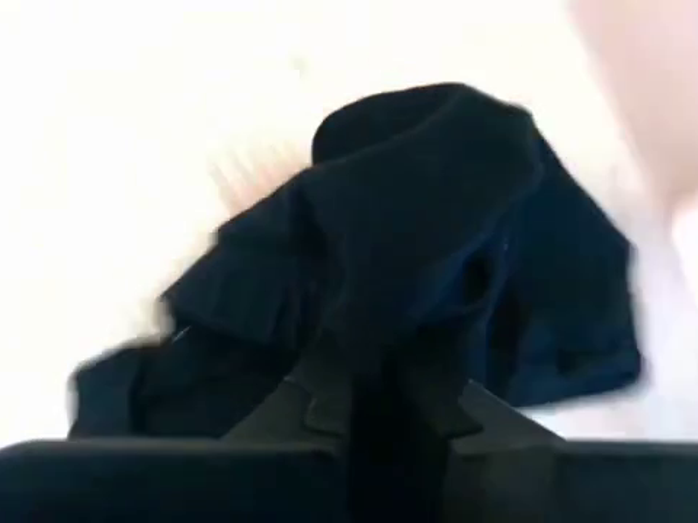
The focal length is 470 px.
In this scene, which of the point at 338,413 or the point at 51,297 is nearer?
the point at 338,413

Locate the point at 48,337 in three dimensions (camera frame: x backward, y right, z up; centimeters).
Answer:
(-17.1, -11.4, -2.9)

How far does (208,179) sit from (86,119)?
4.7cm

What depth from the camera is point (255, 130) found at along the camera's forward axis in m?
0.165

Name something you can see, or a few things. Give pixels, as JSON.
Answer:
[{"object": "dark cloth", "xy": [439, 263]}]

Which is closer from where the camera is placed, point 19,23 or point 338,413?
point 338,413

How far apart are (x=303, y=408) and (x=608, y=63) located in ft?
0.567

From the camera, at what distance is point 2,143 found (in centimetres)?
15.8

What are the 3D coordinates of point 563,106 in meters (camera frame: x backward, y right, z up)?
(-0.173, 0.077, 0.056)

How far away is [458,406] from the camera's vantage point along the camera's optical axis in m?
0.066

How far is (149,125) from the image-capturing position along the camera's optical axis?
162 millimetres

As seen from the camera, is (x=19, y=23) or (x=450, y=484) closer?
(x=450, y=484)

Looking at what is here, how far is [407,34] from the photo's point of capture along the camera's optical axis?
16.4 centimetres

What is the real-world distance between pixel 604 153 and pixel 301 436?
0.168 m

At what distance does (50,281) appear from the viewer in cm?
16.7

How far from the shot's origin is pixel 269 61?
16.2cm

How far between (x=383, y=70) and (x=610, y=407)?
0.525 ft

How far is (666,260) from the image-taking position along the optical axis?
18.6 centimetres
